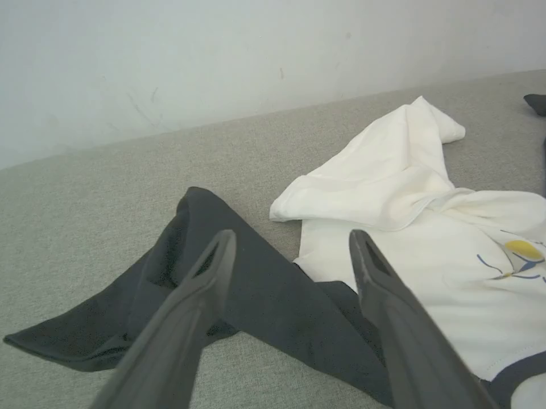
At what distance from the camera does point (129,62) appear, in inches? Approximately 18.1 in.
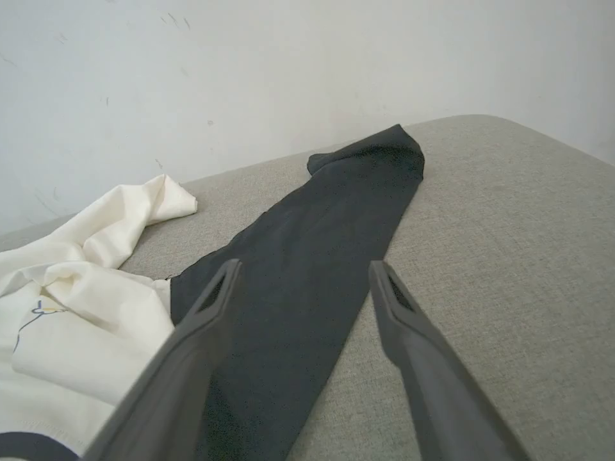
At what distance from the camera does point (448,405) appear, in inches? Approximately 2.5 in.
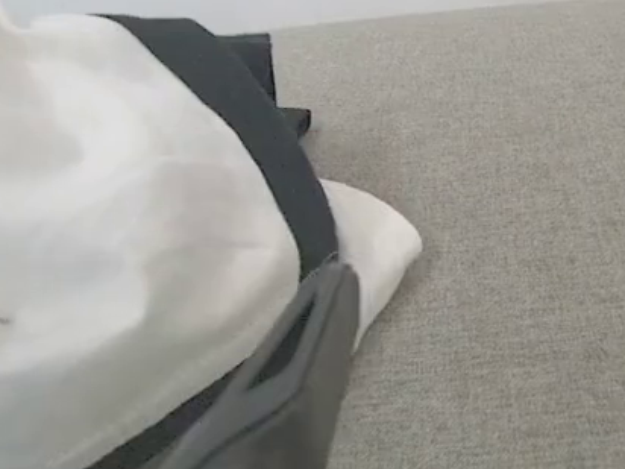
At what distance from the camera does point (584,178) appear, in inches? Approximately 10.6 in.
